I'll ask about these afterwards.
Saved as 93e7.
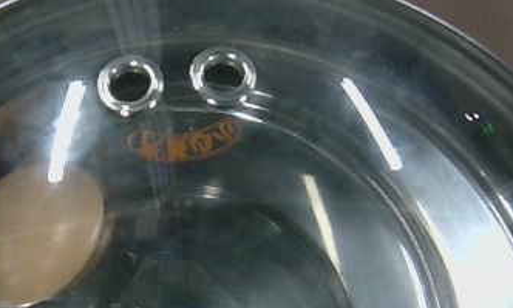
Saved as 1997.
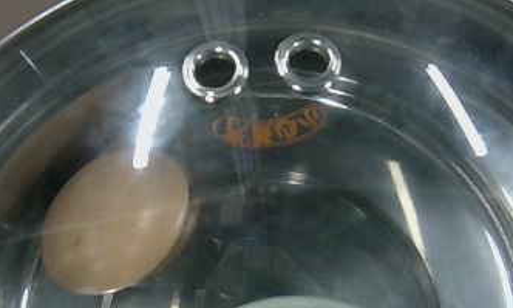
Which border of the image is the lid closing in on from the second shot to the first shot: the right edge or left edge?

left edge

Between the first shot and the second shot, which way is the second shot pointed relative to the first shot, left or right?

left

